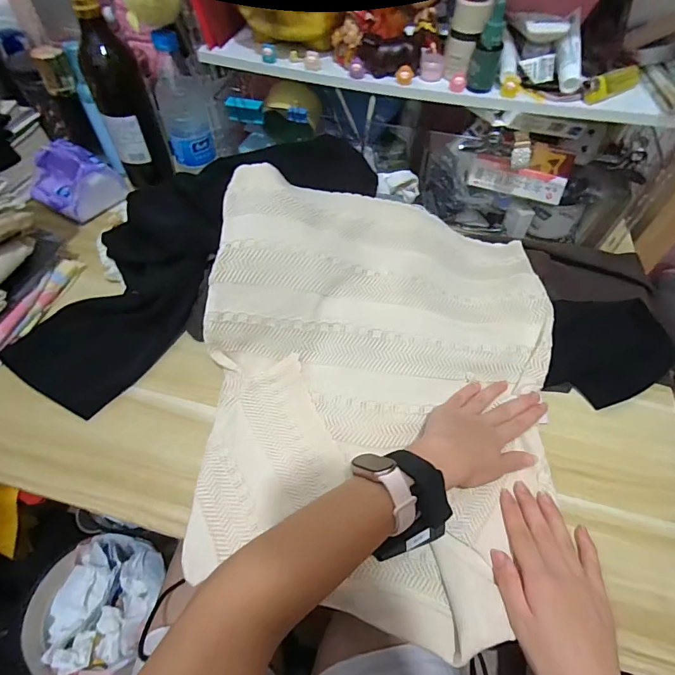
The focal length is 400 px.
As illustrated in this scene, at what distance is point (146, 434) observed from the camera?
414mm

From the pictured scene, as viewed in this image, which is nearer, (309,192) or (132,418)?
(132,418)

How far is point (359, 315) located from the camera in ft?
1.48

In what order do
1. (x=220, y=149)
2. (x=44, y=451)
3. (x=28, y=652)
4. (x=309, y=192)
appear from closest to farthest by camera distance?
(x=44, y=451) < (x=309, y=192) < (x=220, y=149) < (x=28, y=652)

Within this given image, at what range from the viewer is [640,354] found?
0.47 metres

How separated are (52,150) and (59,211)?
8.8 centimetres

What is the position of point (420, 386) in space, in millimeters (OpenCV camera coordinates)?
(92, 54, 445)

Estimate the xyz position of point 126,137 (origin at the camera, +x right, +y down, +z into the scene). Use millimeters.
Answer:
(-312, -297, 594)

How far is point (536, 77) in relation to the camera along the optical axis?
1.523 ft

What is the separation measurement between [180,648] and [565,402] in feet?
1.43

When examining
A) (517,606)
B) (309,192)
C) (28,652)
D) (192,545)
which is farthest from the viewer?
(28,652)

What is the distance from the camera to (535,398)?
1.434 ft

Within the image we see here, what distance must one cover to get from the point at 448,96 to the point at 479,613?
0.54 m

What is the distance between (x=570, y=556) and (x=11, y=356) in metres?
0.62

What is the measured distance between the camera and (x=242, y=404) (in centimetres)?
43.3

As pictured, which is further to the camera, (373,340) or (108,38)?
(108,38)

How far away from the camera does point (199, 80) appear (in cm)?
56.6

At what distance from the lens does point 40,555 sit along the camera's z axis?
39.43 inches

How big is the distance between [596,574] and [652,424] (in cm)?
18.9

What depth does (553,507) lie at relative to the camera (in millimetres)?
373

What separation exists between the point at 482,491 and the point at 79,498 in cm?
38.4

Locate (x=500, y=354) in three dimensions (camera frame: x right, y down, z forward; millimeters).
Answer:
(184, 19, 452)

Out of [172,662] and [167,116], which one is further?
[167,116]
